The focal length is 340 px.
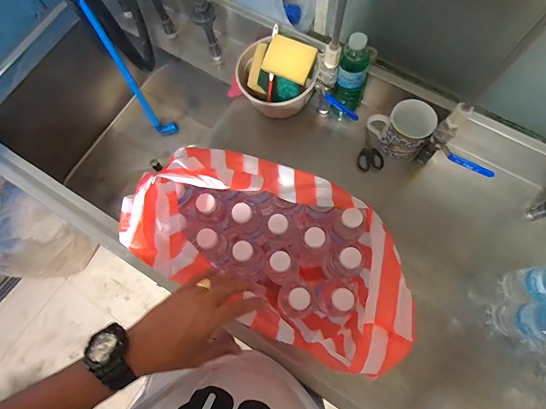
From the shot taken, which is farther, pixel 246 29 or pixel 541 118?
pixel 246 29

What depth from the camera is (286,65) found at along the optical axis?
2.337ft

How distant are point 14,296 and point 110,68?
110.9 centimetres

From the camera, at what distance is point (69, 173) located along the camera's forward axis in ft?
3.71

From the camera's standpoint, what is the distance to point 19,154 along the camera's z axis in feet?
3.30

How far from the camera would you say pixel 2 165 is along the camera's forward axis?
3.328 feet

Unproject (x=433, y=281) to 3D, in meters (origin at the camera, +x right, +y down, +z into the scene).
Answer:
(0.321, 0.154, 0.681)

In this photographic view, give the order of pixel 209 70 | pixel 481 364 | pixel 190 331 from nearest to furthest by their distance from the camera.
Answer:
1. pixel 190 331
2. pixel 481 364
3. pixel 209 70

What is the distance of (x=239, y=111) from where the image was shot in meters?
0.81

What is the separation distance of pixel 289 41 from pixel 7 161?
900 mm

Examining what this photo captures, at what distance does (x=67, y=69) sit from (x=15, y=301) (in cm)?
109.4

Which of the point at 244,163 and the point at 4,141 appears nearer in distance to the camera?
the point at 244,163

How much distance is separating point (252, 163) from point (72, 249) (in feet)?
3.68

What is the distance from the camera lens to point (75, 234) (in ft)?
4.13

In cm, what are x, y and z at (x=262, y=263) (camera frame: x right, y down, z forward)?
(-2.0, 10.8, 62.4)

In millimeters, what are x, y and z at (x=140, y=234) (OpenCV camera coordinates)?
(-155, 35, 398)

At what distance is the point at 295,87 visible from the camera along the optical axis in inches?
28.62

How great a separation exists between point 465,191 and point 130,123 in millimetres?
1094

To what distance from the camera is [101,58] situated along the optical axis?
101.5cm

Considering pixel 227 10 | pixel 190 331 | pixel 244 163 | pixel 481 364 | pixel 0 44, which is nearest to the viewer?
pixel 190 331

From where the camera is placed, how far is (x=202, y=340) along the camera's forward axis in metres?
0.41

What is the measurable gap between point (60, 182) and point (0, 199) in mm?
171

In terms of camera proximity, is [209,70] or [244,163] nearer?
[244,163]
